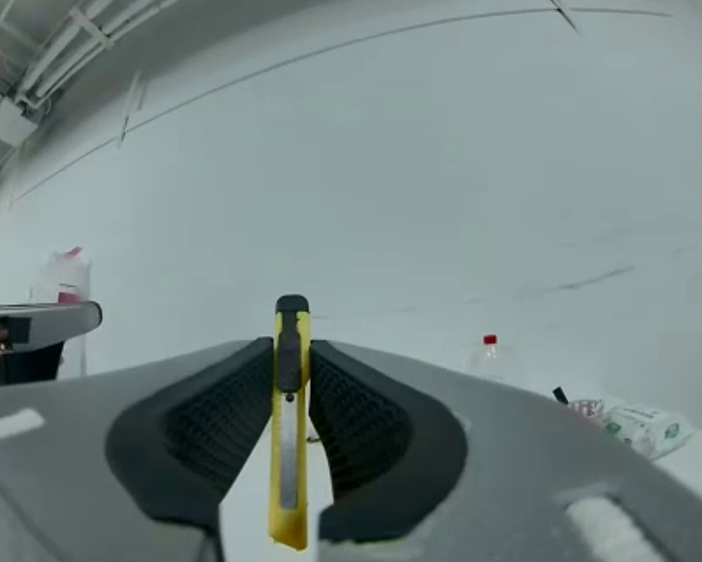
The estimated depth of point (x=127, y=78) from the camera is 1.13 metres.
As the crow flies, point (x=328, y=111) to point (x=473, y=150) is 0.51 metres.
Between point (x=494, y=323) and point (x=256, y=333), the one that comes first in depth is point (x=494, y=323).
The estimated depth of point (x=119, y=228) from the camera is 0.97 metres.
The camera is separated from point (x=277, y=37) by 0.93 metres.
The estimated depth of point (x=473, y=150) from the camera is 0.73 metres.
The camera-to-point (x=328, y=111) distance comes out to 0.83 metres.
